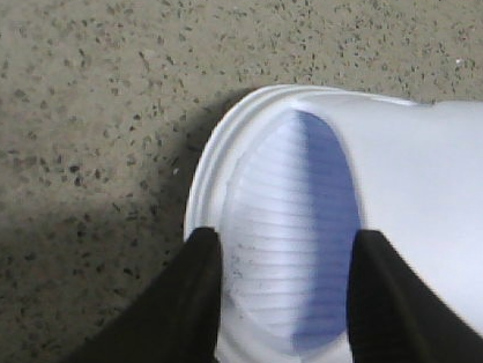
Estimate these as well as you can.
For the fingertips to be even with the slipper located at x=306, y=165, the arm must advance 7.1 cm.
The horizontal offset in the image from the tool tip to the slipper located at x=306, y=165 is 0.7 cm to the right.
